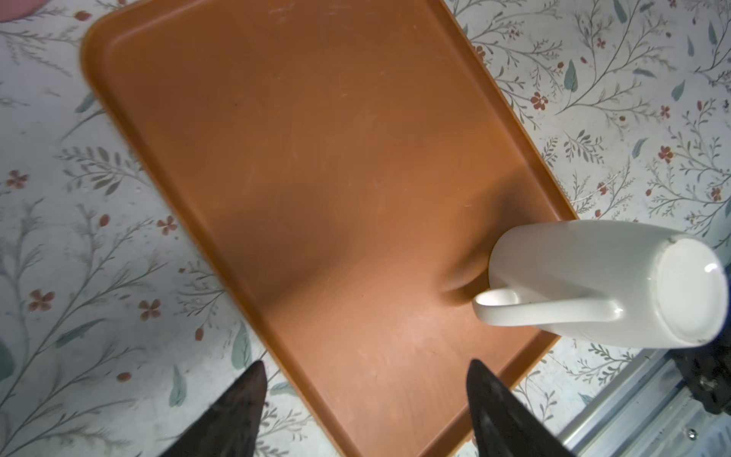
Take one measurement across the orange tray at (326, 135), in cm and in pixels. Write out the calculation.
True size ≈ 27.1 cm
Edges: (219, 274), (496, 86)
Apparent size = √((496 - 219)² + (274 - 86)²) = 335 px
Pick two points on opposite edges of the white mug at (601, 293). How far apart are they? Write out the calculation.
True size ≈ 6.8 cm
Edges: (594, 340), (614, 221)
Apparent size = √((614 - 594)² + (340 - 221)²) = 121 px
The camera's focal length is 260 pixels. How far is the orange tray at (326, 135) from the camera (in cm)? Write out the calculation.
Depth = focal length × true size / apparent size = 260 × 27.1 / 335 = 21.0 cm
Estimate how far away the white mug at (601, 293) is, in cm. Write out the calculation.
Depth = focal length × true size / apparent size = 260 × 6.8 / 121 = 14.6 cm
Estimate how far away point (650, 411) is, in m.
0.247
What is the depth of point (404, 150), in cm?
21.8
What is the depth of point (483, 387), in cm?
8.1
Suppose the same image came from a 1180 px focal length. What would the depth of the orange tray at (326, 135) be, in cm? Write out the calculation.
Depth = focal length × true size / apparent size = 1180 × 27.1 / 335 = 95.5 cm
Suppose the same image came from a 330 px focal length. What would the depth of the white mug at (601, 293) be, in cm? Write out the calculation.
Depth = focal length × true size / apparent size = 330 × 6.8 / 121 = 18.5 cm
